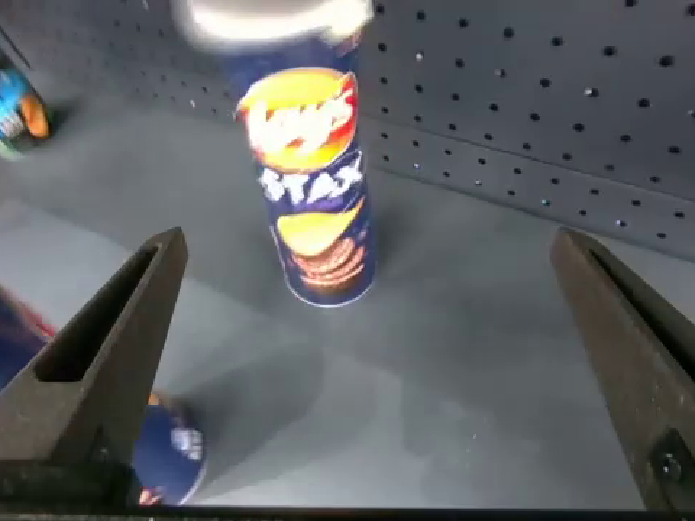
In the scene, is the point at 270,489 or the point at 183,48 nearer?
the point at 270,489

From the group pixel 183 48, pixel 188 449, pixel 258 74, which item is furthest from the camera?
pixel 183 48

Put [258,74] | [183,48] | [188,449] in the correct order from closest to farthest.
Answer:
[258,74] → [188,449] → [183,48]

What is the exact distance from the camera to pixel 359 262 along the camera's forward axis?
0.987 feet

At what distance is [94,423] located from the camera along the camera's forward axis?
75 mm

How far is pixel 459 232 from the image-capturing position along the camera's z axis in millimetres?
348

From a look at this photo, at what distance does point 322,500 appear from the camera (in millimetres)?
267

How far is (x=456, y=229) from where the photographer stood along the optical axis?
1.148 feet

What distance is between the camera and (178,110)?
0.449 metres

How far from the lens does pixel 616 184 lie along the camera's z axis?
12.13 inches

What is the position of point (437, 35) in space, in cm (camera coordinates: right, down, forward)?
(5.4, -13.4, 28.3)

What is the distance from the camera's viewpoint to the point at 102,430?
0.077 meters

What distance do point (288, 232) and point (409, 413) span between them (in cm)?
13.1

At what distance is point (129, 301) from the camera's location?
93 millimetres

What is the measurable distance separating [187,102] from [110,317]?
15.40 inches

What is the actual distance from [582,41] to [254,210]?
0.249 m

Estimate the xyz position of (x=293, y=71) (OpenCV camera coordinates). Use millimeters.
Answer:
(-21, -73, 183)

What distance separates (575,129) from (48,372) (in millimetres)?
304

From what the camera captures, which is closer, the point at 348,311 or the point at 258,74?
the point at 258,74

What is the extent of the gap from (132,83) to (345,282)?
316 millimetres

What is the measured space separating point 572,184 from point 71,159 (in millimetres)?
431

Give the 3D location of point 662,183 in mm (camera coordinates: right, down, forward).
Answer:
(193, -47, 295)

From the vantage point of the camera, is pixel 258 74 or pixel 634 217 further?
pixel 634 217
